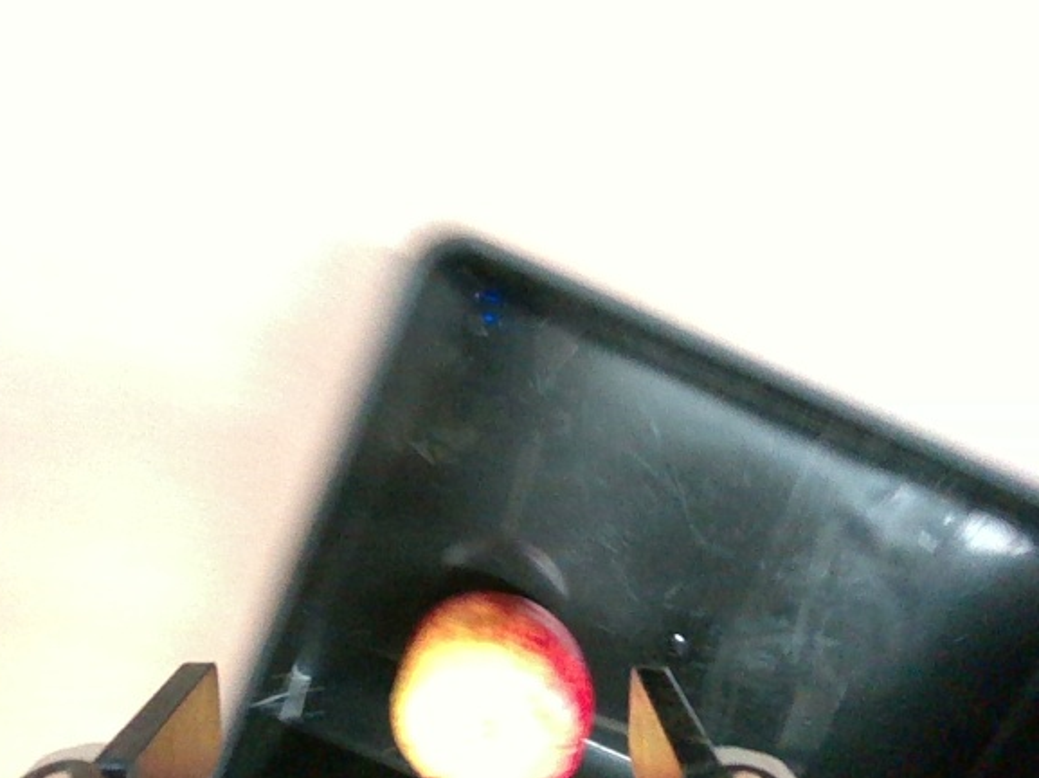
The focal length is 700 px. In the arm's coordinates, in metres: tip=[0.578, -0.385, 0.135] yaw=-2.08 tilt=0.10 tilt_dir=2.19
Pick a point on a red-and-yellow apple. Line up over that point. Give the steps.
Red-and-yellow apple: pixel (490, 699)
Going straight down, the gripper lands at: (458, 528)
Offset right in the image ≈ 0.014 m
Offset up in the image ≈ -0.042 m
Image right, in the arm's axes = (cos(yaw), sin(yaw)) = (cos(-2.08), sin(-2.08)) = (-0.487, -0.873)
Image up, in the arm's axes = (-sin(yaw), cos(yaw)) = (0.873, -0.487)
Move = offset right × image right + offset up × image up = 0.014 × (-0.487, -0.873) + (-0.042) × (0.873, -0.487) = (-0.043, 0.008) m
Target = tip + move = (0.578, -0.385) + (-0.043, 0.008) = (0.535, -0.377) m
Distance to move = √((-0.043)² + 0.008²) = 0.044 m
Lined up before the move (within 0.02 m)? 0.044 ≥ 0.02, so no
